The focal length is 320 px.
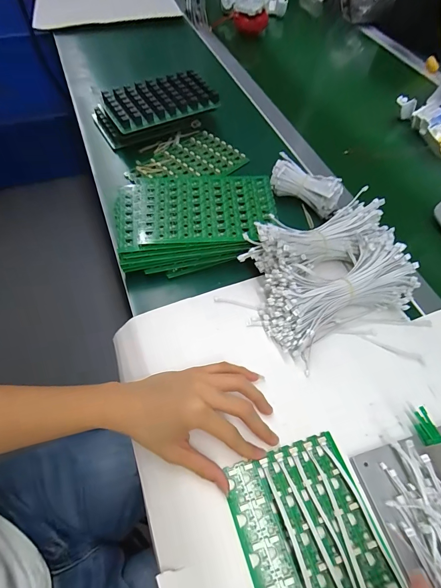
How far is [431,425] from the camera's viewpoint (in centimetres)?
31.6

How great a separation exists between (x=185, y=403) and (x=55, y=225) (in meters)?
1.88

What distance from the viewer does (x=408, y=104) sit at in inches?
25.05

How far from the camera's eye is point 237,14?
2.696ft

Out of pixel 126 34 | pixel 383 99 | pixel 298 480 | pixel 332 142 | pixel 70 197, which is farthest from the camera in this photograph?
pixel 70 197

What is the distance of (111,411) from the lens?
0.29 m

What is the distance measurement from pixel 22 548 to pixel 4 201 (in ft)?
6.36

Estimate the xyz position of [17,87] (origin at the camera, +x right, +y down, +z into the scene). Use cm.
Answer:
(-87.2, -87.3, 142.0)

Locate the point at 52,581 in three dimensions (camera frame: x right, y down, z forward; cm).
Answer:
(-19.1, 32.8, 32.3)

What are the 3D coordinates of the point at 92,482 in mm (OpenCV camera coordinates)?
(-183, 271, 421)

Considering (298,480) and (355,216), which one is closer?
(298,480)

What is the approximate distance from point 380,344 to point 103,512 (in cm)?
44.8

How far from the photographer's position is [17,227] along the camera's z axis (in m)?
1.90

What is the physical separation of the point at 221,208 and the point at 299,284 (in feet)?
0.52

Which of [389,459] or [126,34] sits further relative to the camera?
[126,34]

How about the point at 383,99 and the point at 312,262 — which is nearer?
the point at 312,262

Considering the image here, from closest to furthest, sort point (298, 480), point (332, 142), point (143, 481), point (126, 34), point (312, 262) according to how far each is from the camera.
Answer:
point (298, 480)
point (143, 481)
point (312, 262)
point (126, 34)
point (332, 142)

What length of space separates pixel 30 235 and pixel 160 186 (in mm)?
1748

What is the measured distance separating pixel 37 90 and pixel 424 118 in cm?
153.2

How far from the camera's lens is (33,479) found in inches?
16.07

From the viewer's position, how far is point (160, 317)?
39.8cm

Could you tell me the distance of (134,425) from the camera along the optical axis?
289 mm

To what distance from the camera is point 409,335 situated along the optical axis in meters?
0.39
